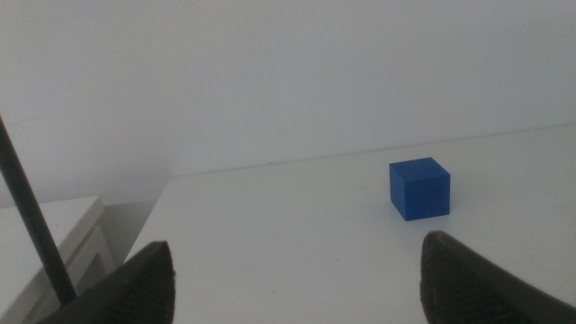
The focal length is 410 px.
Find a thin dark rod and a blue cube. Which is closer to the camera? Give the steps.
Thin dark rod: pixel (13, 171), depth ≈ 36.2 cm
Blue cube: pixel (418, 176), depth ≈ 42.6 cm
Depths: 36.2 < 42.6
Closer: thin dark rod
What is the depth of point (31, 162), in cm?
61.3
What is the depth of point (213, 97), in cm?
58.6
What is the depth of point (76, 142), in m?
0.60
